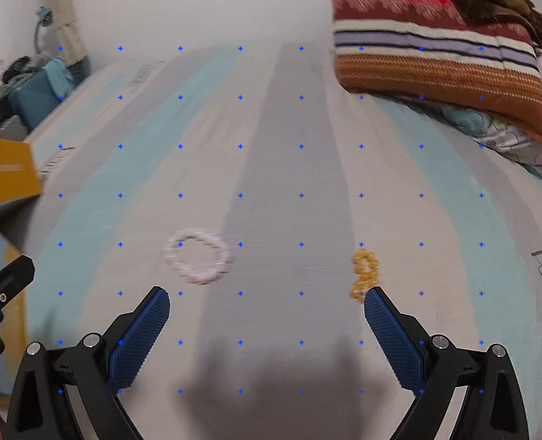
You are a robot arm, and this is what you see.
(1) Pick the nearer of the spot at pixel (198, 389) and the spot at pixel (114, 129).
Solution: the spot at pixel (198, 389)
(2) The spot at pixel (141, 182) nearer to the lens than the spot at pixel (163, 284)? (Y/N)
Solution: N
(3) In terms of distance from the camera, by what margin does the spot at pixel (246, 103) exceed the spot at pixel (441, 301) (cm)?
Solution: 31.2 cm
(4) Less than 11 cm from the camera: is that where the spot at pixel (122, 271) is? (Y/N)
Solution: N
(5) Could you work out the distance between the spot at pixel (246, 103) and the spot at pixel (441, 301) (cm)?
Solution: 53.4 cm
